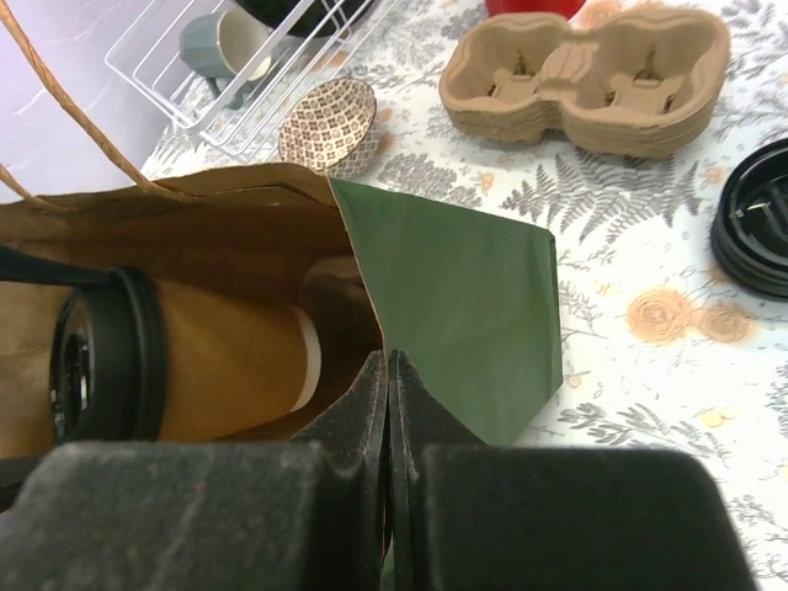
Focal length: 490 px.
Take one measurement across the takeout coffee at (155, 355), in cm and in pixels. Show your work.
Real size: about 12.0 cm
Edge pixels: (52, 355), (320, 355)
Apparent size = 320 - 52 = 268 px
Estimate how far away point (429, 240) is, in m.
0.18
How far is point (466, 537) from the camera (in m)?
0.03
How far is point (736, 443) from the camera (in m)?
0.31
